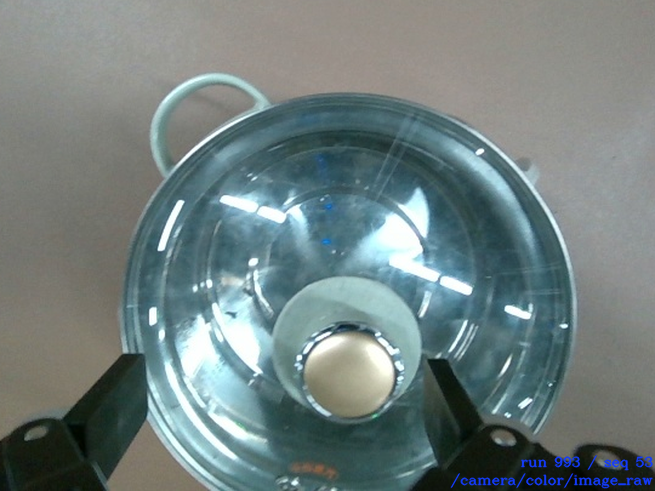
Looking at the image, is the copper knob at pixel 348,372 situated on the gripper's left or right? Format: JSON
{"estimate": "right"}

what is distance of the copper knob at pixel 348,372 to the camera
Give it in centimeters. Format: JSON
{"estimate_cm": 19.0}

